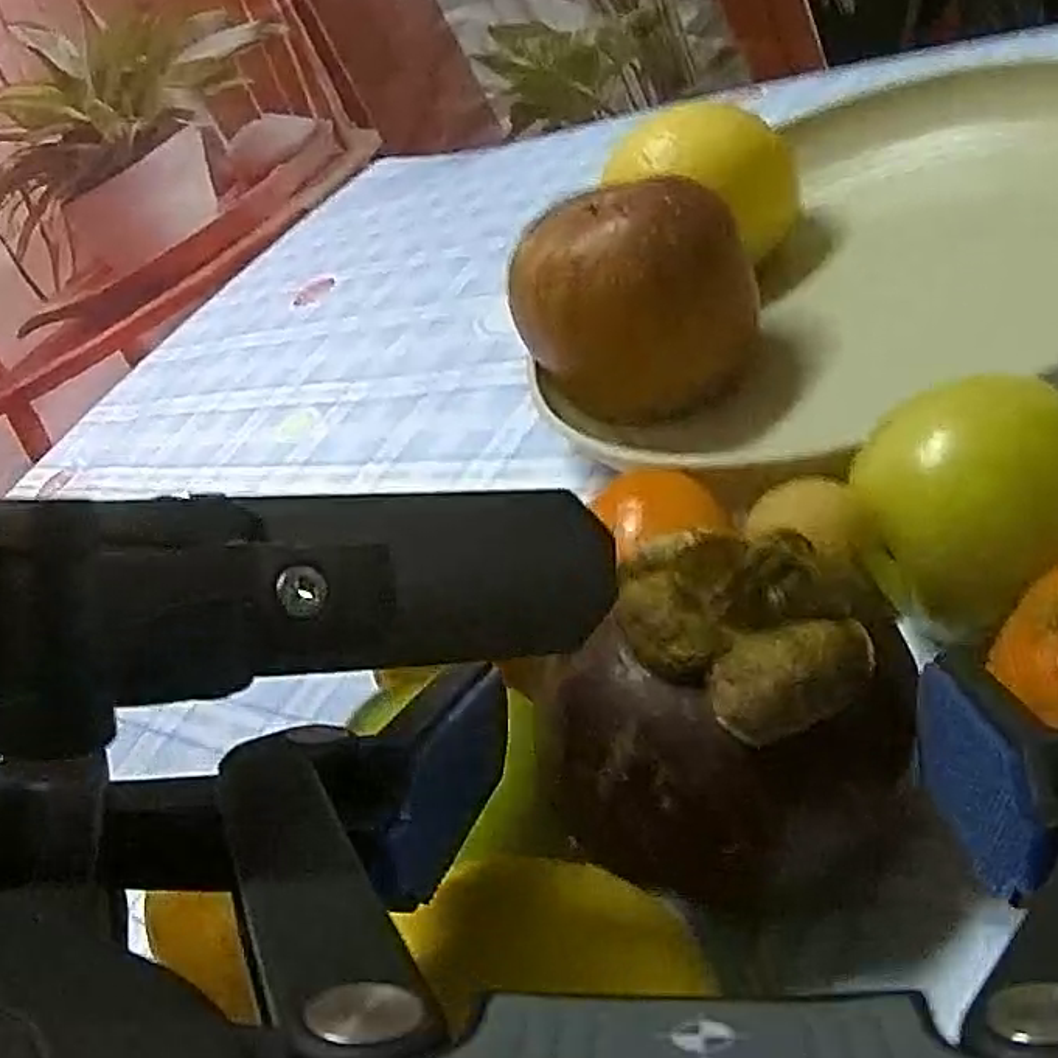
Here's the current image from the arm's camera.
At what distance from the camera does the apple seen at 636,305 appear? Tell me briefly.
Around 27 cm.

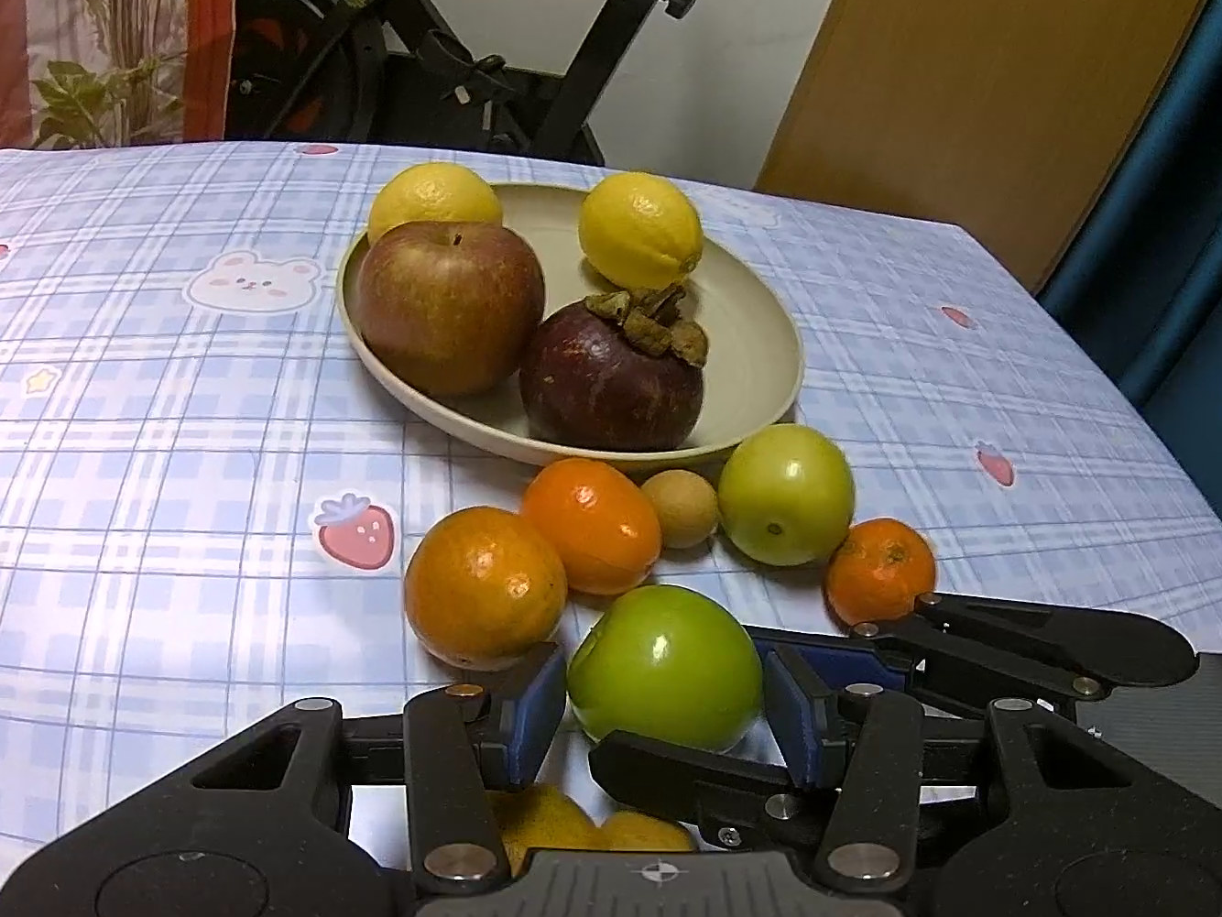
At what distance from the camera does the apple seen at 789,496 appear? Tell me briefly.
Around 21 cm.

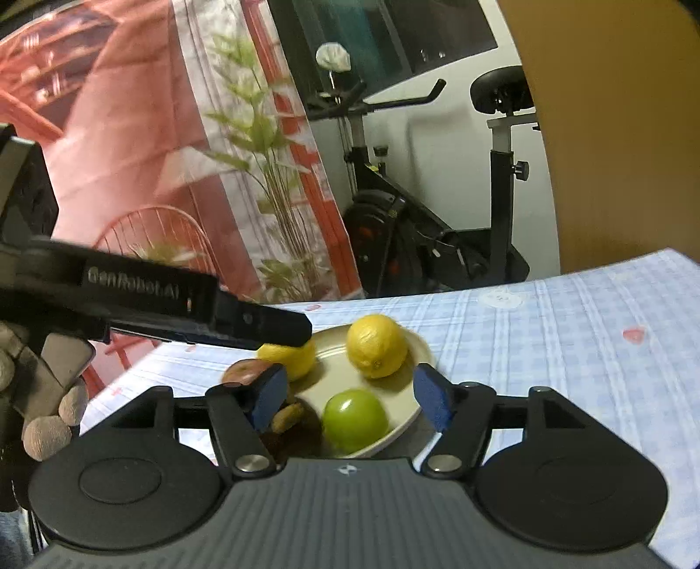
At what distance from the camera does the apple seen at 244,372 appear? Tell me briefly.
Around 26 cm.

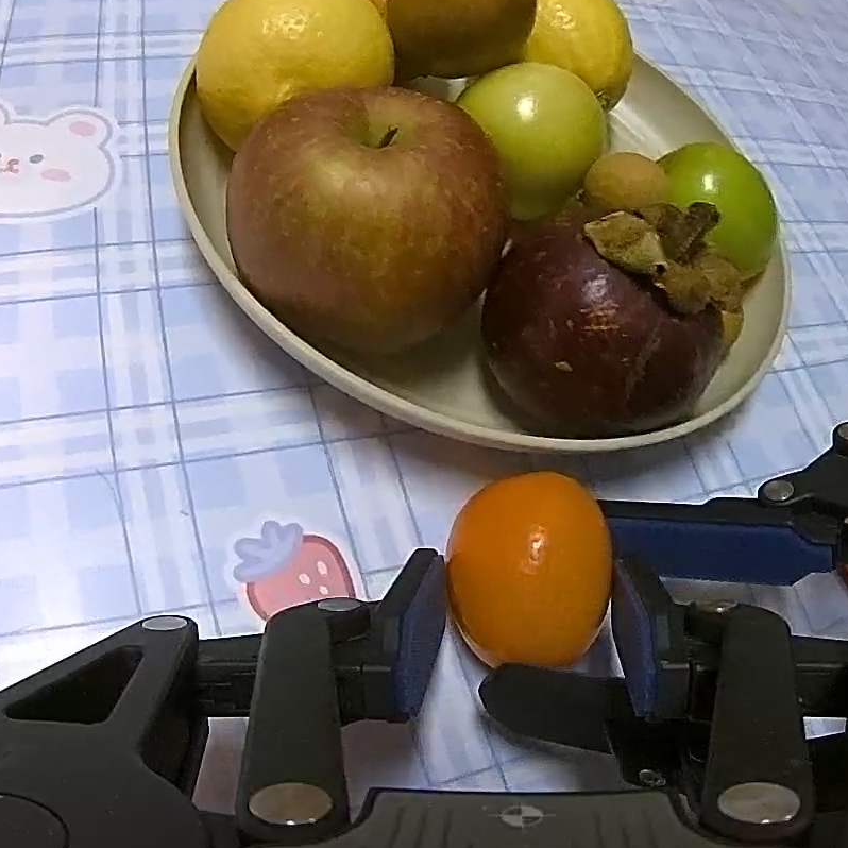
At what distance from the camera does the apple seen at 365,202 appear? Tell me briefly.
Around 15 cm.

